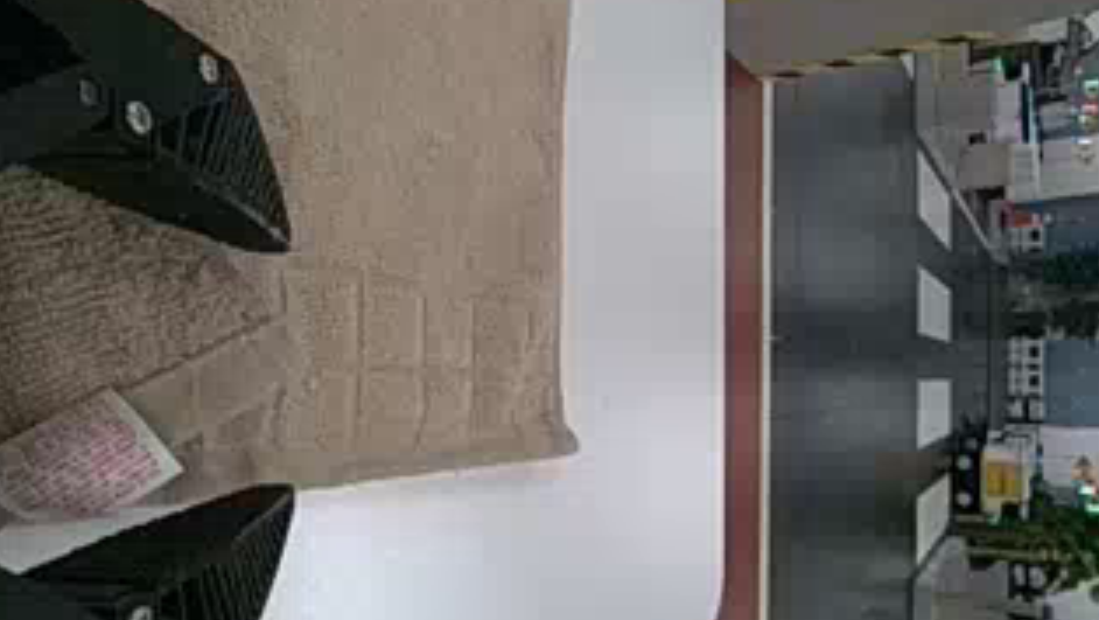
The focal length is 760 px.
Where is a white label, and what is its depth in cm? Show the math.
Location: (82, 460)
Opposite edges: (50, 421), (100, 518)
Span in the image = √((100 − 50)² + (518 − 421)²) = 109 px
Real span ≈ 2.7 cm
Distance from the camera = focal length × real span ÷ span in the image = 760 × 2.7 ÷ 109 = 18.8 cm
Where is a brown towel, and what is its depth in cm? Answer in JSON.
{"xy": [407, 176], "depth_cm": 27.6}
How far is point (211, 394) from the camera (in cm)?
21.9
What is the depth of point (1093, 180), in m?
11.607
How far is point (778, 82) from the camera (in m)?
3.208
